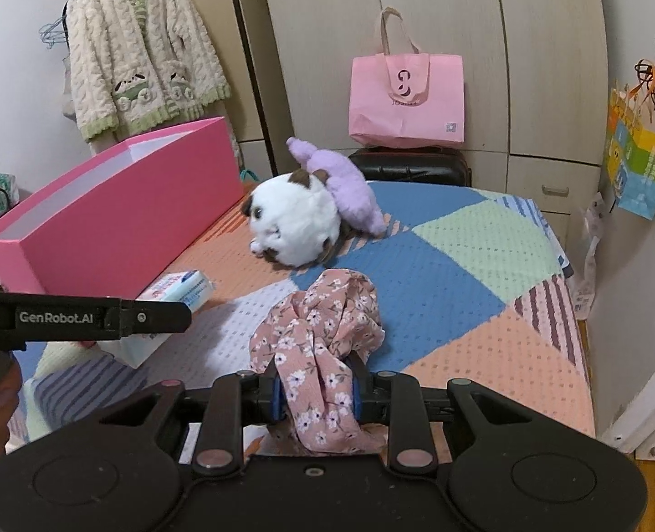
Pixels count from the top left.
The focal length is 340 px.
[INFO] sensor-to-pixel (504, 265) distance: 24.7 cm
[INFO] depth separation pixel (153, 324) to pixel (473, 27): 56.3 cm
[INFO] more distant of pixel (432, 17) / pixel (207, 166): pixel (432, 17)
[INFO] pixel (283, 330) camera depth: 13.4 cm
